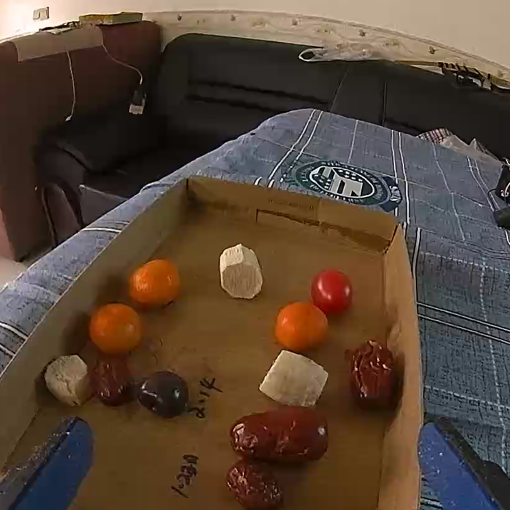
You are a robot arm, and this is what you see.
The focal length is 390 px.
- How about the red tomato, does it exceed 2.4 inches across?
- no
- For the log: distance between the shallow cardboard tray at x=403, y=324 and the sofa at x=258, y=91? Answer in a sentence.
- The direct distance between the shallow cardboard tray and the sofa works out to 54.4 inches.
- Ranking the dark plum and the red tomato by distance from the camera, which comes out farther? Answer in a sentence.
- Of the dark plum and the red tomato, the more remote from the camera is the red tomato.
